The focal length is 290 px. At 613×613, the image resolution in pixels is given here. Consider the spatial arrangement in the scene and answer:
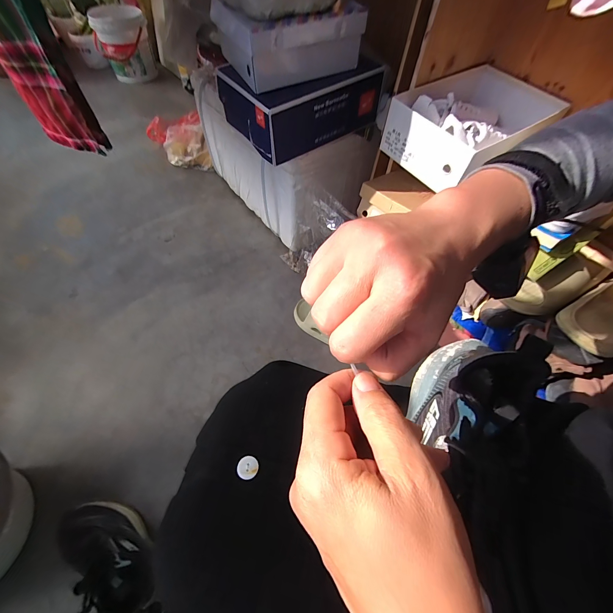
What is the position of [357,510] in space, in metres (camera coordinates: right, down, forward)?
(0.020, 0.081, 0.115)

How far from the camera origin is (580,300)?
532 millimetres

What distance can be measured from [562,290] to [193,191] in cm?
114.5

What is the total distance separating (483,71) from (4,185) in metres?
1.595

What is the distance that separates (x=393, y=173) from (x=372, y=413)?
2.244 feet

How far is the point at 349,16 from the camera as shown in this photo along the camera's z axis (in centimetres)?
54.3

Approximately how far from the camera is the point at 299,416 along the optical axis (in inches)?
12.24

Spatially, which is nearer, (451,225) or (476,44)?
(451,225)

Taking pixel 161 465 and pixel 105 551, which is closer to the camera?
pixel 105 551

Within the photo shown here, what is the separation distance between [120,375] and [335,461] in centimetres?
76.1

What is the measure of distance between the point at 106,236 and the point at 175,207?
248 millimetres

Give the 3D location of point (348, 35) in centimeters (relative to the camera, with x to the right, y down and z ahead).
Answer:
(8.3, -53.6, 57.2)

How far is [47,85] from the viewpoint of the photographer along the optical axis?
18.94 inches

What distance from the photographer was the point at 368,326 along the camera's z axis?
0.139 m

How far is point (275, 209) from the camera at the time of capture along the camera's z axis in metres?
0.879

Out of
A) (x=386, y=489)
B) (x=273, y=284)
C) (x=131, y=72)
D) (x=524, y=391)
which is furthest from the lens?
(x=131, y=72)

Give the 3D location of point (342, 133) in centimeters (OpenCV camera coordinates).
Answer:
(8.9, -42.5, 71.1)

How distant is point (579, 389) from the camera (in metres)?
0.552

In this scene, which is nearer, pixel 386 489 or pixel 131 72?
pixel 386 489

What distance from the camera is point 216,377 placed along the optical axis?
75.7 cm

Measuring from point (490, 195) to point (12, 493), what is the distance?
85.9 centimetres

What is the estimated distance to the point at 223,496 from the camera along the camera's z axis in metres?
0.267

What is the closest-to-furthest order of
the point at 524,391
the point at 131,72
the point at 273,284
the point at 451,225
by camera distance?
the point at 451,225 < the point at 524,391 < the point at 273,284 < the point at 131,72
